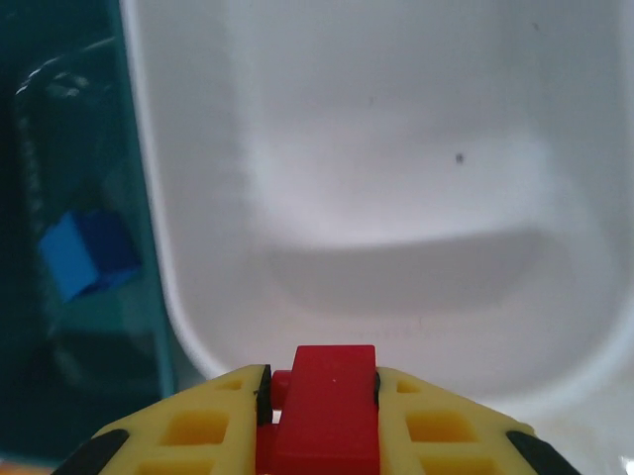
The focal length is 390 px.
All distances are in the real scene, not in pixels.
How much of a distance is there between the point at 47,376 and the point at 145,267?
10.8 centimetres

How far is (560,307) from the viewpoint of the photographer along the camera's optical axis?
17.0 cm

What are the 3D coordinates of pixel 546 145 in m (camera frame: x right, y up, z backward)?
(0.095, 0.040, -0.160)

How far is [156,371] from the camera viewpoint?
0.796 ft

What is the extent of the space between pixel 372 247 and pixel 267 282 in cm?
5.9

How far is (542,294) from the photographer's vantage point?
0.564 feet

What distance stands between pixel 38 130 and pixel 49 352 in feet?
0.494

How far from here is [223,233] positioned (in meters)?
0.188

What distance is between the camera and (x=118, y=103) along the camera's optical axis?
0.768ft

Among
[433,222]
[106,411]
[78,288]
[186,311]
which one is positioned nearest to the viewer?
[186,311]

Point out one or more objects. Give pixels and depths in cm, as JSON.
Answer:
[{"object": "white tray", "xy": [396, 148], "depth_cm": 18.4}]

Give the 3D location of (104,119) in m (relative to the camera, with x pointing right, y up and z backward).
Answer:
(-0.131, 0.076, -0.239)

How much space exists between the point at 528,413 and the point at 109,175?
266 mm

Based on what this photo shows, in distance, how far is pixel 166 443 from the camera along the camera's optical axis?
0.059m

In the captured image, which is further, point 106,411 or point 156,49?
point 106,411

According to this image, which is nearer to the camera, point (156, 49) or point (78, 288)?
point (156, 49)

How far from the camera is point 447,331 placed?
0.187 m

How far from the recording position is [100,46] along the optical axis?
22.8 centimetres
